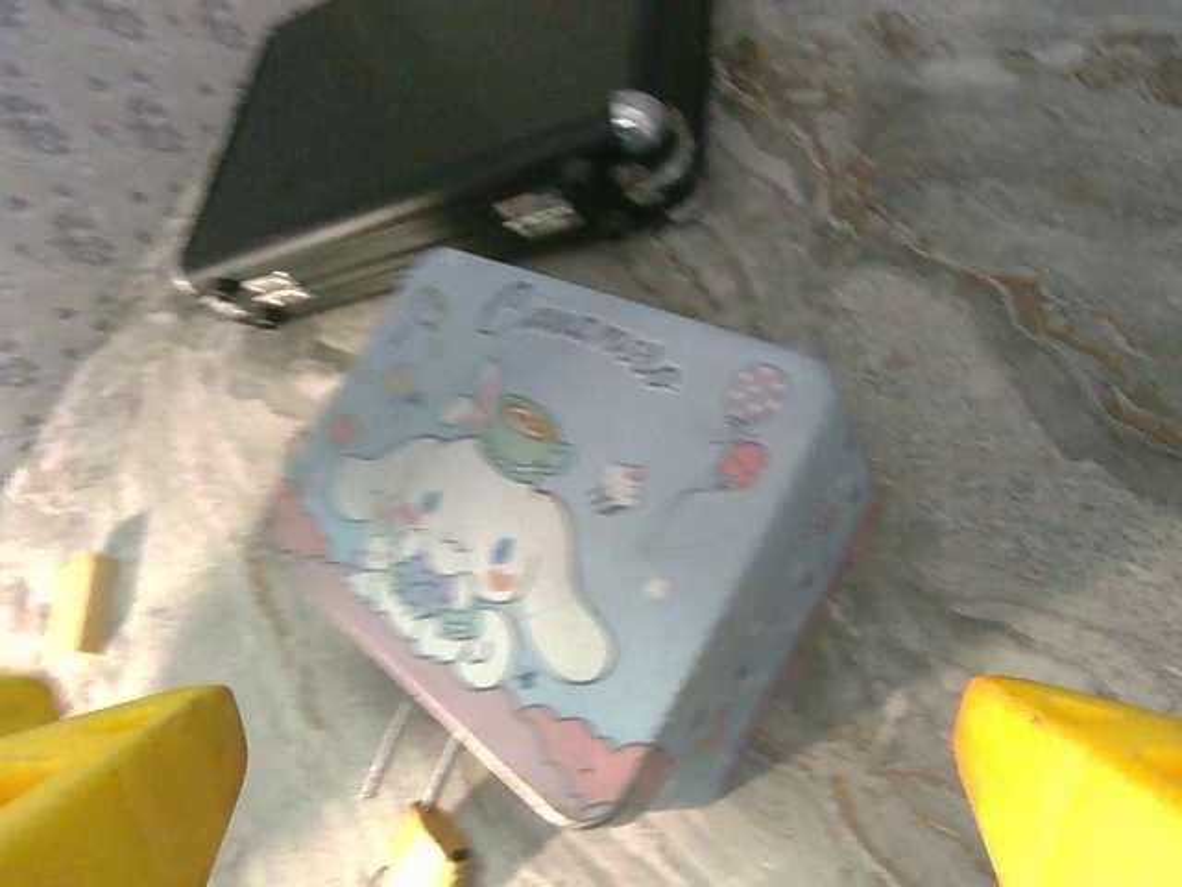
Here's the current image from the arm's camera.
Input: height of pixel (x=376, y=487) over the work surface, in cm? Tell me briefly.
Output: It's 7.4 cm up.
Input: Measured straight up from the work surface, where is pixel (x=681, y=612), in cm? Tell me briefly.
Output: It's 7.4 cm up.
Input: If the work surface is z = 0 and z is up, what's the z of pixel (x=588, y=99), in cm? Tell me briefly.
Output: Its height is 6.6 cm.
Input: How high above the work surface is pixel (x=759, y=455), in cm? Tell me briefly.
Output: It's 7.5 cm up.
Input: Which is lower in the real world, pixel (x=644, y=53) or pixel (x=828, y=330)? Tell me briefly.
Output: It's pixel (x=828, y=330).
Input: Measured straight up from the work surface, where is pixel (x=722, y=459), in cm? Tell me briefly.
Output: It's 7.5 cm up.
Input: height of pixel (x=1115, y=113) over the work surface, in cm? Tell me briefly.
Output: Its height is 0.0 cm.
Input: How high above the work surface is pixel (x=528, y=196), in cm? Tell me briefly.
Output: Its height is 4.8 cm.
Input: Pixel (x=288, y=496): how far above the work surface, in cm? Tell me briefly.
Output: Its height is 7.5 cm.
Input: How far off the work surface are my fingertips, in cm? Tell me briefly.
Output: I'd estimate 14.9 cm.
